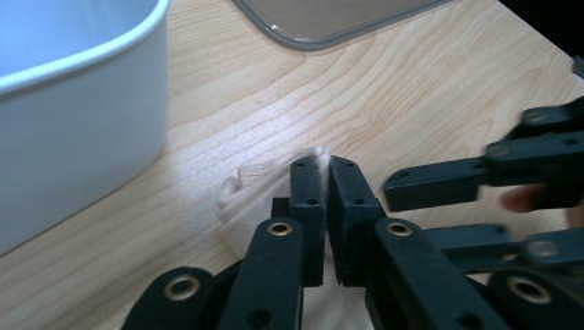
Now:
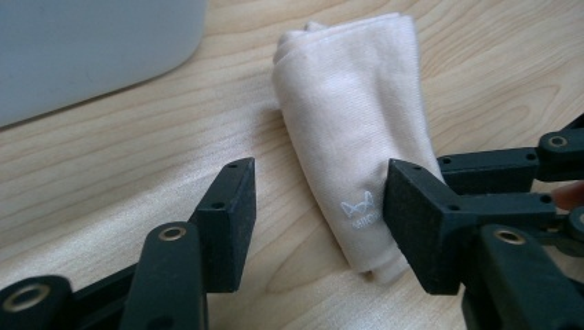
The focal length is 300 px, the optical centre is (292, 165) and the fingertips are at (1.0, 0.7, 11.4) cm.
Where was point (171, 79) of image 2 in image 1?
[142, 179]
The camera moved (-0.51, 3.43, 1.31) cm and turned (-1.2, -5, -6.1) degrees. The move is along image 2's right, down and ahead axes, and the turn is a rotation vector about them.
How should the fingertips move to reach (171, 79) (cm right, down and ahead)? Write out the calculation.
Same point in image 1: (142, 179)
Lens distortion: small
Corrected for the turn = (142, 179) rotated by (1.2, 5, 6.1) degrees = (173, 158)
Parallax in y = 158 - 79 = 79 px
Pixels from centre = 158 - 165 = -7 px
Depth = (focal length × move down - pixels from centre × move ahead) / parallax = (300 × 3.43 - (-7) × 1.31) / 79 = (1029 - (-9.17)) / 79 = 1038.17 / 79 = 13.1 cm
Right of the camera = (x - centre x) × depth / focal length = (171 - 292) × 13.1 / 300 = -5.3 cm
Down from the camera = (y - centre y) × depth / focal length = (79 - 165) × 13.1 / 300 = -3.8 cm
From the fingertips = (right, down, depth) - fingertips = (-5.3, -3.8, 13.1) - (1.0, 0.7, 11.4) = (-6.3, -4.5, 1.7) cm
Is that point where the fingertips would close? no
